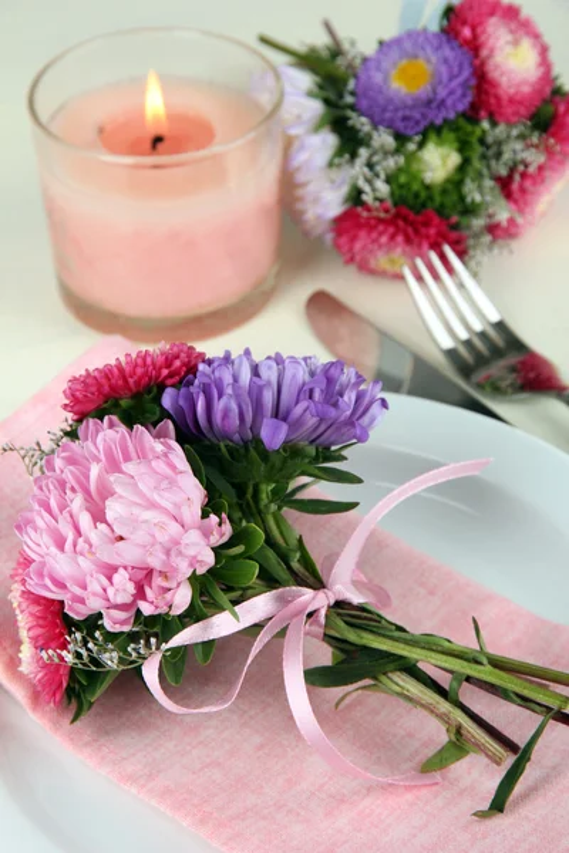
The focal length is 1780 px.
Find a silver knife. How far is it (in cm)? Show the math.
Pixel: (383, 354)
Endpoints: (306, 307), (501, 418)
Apparent size = √((501 − 306)² + (418 − 307)²) = 224 px
Physical size ≈ 7.6 cm
Distance = focal length × physical size ÷ apparent size = 1780 × 7.6 ÷ 224 = 60.4 cm
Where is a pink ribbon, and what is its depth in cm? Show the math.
Pixel: (296, 624)
Endpoints: (211, 712), (481, 459)
Apparent size = √((481 − 211)² + (712 − 459)²) = 370 px
Physical size ≈ 9.4 cm
Distance = focal length × physical size ÷ apparent size = 1780 × 9.4 ÷ 370 = 45.2 cm
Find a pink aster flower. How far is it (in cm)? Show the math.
Pixel: (118, 525)
Endpoints: (107, 627), (141, 428)
Apparent size = √((141 − 107)² + (627 − 428)²) = 202 px
Physical size ≈ 4.8 cm
Distance = focal length × physical size ÷ apparent size = 1780 × 4.8 ÷ 202 = 42.3 cm
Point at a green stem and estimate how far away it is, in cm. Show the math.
Pixel: (444, 714)
Endpoints: (387, 674), (507, 758)
Apparent size = √((507 − 387)² + (758 − 674)²) = 146 px
Physical size ≈ 3.7 cm
Distance = focal length × physical size ÷ apparent size = 1780 × 3.7 ÷ 146 = 45.1 cm
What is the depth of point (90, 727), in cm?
45.6
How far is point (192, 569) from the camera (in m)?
0.422
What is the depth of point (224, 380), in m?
0.437
